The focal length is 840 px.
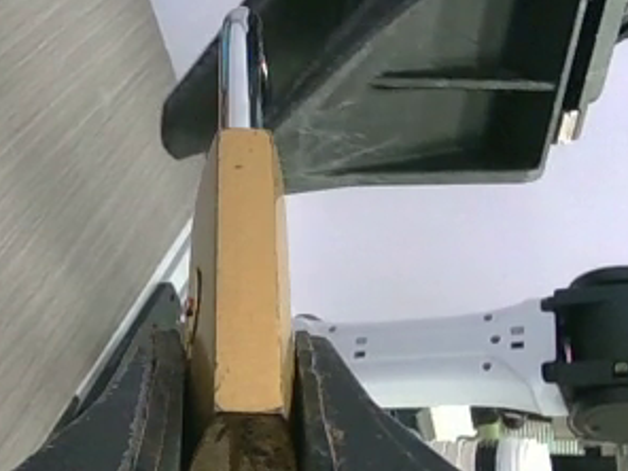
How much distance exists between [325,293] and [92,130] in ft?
1.34

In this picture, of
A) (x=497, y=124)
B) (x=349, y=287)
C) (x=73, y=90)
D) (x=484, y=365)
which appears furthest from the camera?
(x=349, y=287)

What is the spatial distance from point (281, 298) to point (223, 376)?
15 mm

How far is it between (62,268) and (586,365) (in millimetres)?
367

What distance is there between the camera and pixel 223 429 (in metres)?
0.11

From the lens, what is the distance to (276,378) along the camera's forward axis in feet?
0.37

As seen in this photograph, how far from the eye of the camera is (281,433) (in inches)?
4.36

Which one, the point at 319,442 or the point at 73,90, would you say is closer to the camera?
the point at 319,442

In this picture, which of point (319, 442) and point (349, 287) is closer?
point (319, 442)

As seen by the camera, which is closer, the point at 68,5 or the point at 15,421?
the point at 15,421

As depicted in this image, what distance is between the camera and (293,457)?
0.280 ft

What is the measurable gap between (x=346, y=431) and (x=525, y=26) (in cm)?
13.8

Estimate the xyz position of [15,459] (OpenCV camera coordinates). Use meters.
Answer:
(-0.199, 0.149, 0.543)

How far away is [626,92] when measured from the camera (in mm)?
758

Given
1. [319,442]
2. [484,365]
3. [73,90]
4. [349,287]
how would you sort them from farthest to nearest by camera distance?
[349,287] → [73,90] → [484,365] → [319,442]

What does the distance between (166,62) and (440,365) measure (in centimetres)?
40.9

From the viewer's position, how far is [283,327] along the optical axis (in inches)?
4.65

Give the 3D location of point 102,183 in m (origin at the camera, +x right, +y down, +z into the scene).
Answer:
(-0.172, -0.042, 0.666)

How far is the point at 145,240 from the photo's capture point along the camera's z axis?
722 millimetres

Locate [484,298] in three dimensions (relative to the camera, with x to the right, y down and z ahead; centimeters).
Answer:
(18.8, 6.9, 93.7)

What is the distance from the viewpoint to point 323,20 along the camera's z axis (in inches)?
7.58

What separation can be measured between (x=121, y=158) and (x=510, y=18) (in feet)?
1.77

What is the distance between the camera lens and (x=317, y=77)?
0.18 metres
